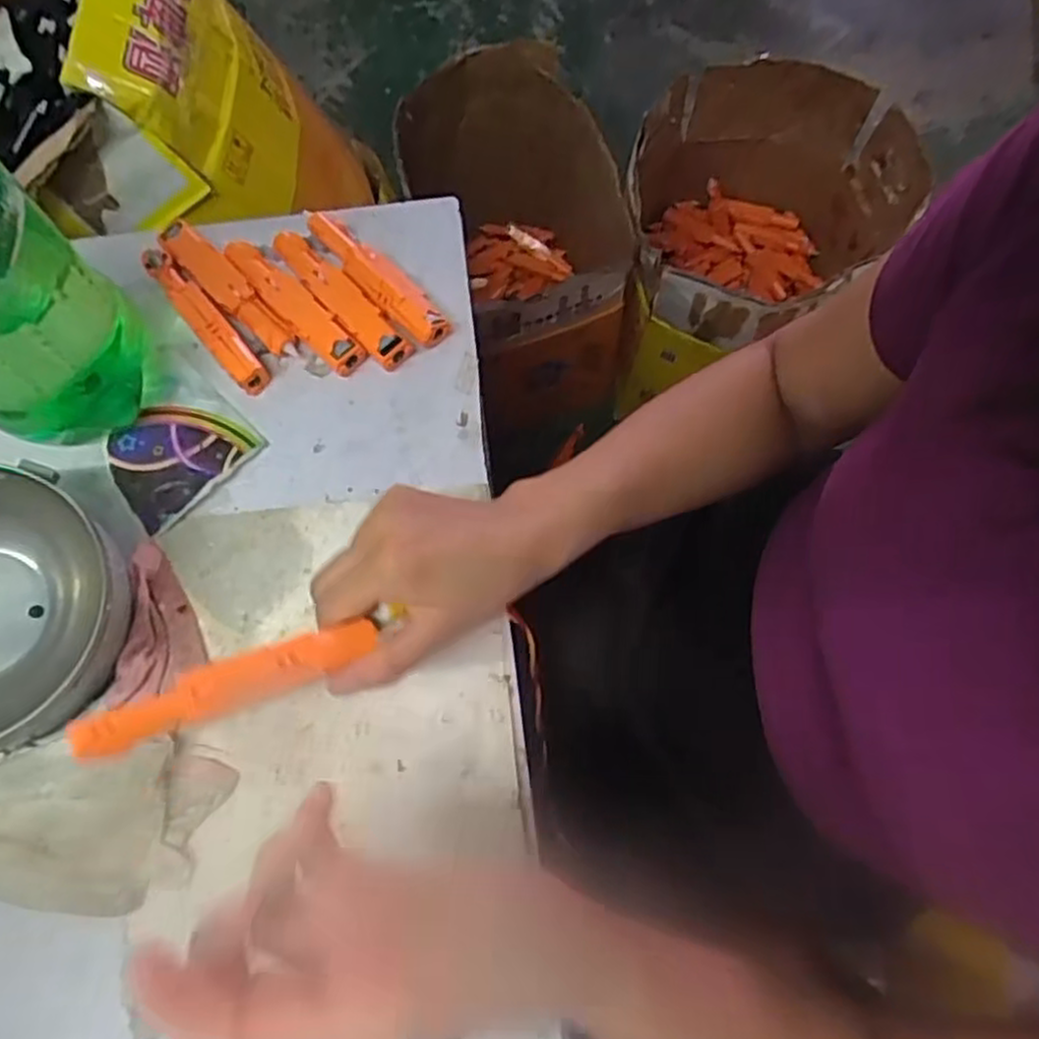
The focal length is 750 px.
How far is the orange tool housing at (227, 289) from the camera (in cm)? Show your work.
Edges: (172, 228), (291, 351)
Physical size ≈ 11.1 cm
Apparent size = √((291 − 172)² + (351 − 228)²) = 171 px
Depth = focal length × physical size / apparent size = 750 × 11.1 / 171 = 48.7 cm
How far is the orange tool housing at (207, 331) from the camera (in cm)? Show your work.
Edges: (147, 250), (262, 390)
Physical size ≈ 11.6 cm
Apparent size = √((262 − 147)² + (390 − 250)²) = 181 px
Depth = focal length × physical size / apparent size = 750 × 11.6 / 181 = 48.1 cm
